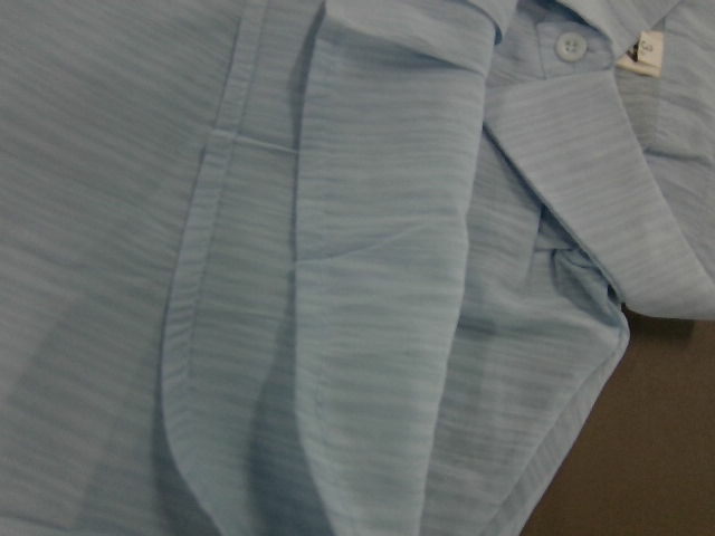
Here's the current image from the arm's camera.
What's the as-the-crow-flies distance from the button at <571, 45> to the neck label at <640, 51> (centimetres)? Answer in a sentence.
Taking depth into account, the button at <571, 45> and the neck label at <640, 51> are 3.6 cm apart.

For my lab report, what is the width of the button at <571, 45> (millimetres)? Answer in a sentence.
The button at <571, 45> is approximately 14 mm in width.

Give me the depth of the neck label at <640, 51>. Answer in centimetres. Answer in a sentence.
The z-distance from the camera to the neck label at <640, 51> is 22.2 cm.

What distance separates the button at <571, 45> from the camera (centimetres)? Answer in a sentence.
Measured from the camera, the button at <571, 45> is 21.1 cm away.

